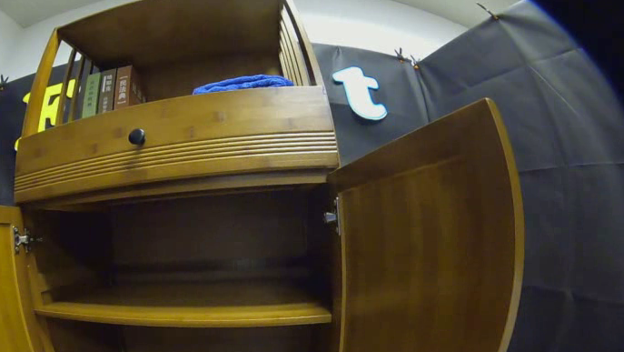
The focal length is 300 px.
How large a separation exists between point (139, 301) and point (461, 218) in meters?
0.529

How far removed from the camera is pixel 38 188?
0.304 meters

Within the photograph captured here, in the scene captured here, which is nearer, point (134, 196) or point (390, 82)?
point (134, 196)

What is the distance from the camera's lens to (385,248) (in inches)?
10.64

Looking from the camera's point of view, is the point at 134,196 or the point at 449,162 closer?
the point at 449,162

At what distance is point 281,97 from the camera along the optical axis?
0.419 m

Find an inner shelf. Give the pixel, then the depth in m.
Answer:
[183,307], 0.396 m

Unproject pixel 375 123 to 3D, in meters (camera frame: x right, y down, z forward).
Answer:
(0.259, -0.241, 1.130)

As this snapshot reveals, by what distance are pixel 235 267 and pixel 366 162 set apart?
0.547 m

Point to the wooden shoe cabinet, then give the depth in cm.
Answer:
[183, 145], 37.2 cm

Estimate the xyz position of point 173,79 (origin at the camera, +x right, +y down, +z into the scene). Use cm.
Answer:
(-38.4, -35.6, 78.2)

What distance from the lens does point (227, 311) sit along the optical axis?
1.285ft

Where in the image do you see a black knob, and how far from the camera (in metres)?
(137,136), 0.344 metres

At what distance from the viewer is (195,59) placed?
79.6 centimetres

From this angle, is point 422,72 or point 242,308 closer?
point 242,308

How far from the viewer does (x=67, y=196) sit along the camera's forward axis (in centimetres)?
32.1

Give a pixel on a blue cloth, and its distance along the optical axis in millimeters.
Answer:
(242, 82), 504 millimeters

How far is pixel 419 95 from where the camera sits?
1278mm

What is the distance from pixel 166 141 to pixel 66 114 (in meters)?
0.459

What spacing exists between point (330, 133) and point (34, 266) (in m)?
0.559

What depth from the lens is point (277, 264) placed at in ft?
2.372
